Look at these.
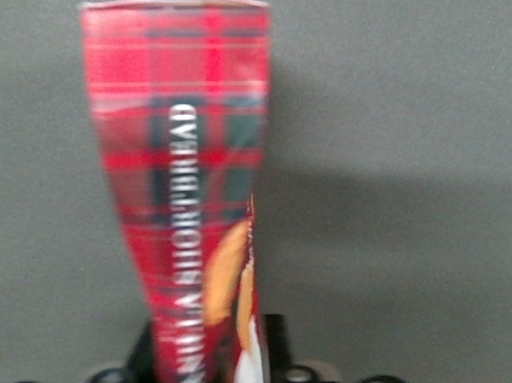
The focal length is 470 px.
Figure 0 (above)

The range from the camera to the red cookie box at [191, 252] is 11.1 cm.
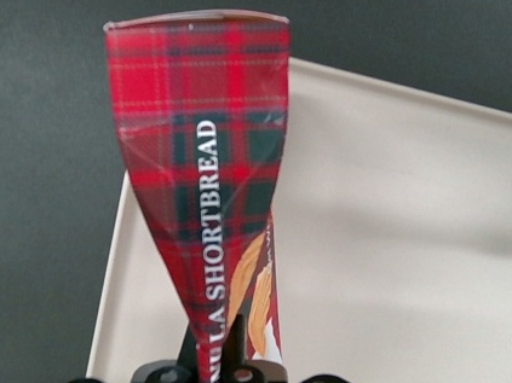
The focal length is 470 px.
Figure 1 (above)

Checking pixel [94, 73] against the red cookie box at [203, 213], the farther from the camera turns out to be pixel [94, 73].
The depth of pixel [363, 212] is 28.5 cm.
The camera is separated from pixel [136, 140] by 10.1 cm.
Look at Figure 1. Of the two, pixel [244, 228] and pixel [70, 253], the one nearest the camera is pixel [244, 228].
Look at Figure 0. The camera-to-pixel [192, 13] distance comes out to 9.6 cm.
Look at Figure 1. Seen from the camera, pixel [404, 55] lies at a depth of 28.1 cm.
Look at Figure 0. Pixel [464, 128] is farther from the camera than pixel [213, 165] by 9.9 cm.
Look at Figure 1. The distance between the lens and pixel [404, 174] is 28.6 cm.
